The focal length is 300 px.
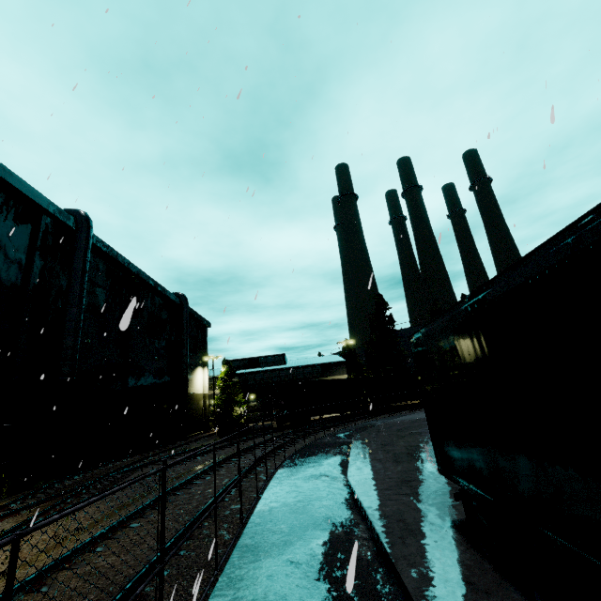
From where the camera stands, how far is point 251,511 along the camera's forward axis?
8078 millimetres

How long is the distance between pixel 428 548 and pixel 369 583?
1.17m

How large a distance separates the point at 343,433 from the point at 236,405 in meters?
24.1

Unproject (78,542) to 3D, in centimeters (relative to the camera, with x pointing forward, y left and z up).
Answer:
(720, 532, -580)

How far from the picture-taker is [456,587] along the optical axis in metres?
4.03

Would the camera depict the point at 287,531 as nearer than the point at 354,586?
No

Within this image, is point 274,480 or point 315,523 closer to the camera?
point 315,523

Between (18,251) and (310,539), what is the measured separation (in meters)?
20.6

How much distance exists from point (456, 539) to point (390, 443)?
404 inches

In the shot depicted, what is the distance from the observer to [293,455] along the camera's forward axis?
15656 millimetres

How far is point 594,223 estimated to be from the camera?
7.42ft

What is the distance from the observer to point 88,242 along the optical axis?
19.7m

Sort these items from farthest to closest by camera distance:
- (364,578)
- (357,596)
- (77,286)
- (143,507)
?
(77,286) → (143,507) → (364,578) → (357,596)

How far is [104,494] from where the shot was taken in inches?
106

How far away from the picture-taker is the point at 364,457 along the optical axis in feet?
40.9

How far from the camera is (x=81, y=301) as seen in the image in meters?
18.5

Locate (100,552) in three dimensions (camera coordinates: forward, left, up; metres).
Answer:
(6.35, 4.24, -5.33)

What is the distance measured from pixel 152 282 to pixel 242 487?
25012 mm

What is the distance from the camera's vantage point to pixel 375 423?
2606cm

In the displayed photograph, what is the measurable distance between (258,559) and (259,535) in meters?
1.07

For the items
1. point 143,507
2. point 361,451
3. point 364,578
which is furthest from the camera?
point 361,451

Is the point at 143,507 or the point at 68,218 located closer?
the point at 143,507

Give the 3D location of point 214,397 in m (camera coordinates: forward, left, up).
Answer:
(42.25, 12.08, -13.67)
